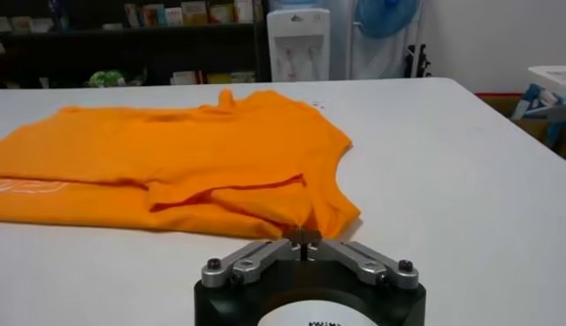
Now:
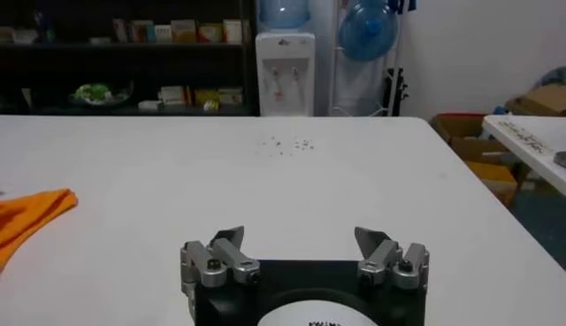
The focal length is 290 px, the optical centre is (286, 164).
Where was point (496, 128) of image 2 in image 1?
[544, 76]
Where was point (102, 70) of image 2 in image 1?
[115, 57]
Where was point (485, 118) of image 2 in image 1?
[530, 68]
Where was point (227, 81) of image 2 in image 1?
[240, 65]
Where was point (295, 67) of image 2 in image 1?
[310, 46]
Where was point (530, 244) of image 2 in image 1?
out of view
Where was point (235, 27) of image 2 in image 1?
[246, 6]
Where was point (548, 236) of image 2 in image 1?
out of view
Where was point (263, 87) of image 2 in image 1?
[276, 67]
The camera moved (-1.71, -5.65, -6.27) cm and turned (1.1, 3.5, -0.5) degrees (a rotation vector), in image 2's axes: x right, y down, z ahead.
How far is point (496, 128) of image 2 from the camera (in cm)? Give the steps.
Same point in image 1: (544, 76)
Lens distortion: small
Corrected for the turn = (544, 76) rotated by (-1.1, -3.5, 0.5) degrees = (513, 88)
Shift in y = 88 − 128 = -40 px
Pixels from centre = 88 − 164 = -76 px
Depth = (focal length × move down − pixels from centre × move ahead) / shift = (290 × (-5.65) − (-76) × (-6.27)) / (-40) = (-1638.5 − 476.52) / (-40) = -2115.02 / (-40) = 52.9 cm
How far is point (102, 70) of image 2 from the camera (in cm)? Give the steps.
Same point in image 1: (115, 57)
Lens distortion: small
Corrected for the turn = (115, 57) rotated by (-1.1, -3.5, 0.5) degrees = (93, 58)
Shift in y = 58 − 70 = -12 px
Pixels from centre = 58 − 164 = -106 px
Depth = (focal length × move down − pixels from centre × move ahead) / shift = (290 × (-5.65) − (-106) × (-6.27)) / (-12) = (-1638.5 − 664.62) / (-12) = -2303.12 / (-12) = 191.9 cm
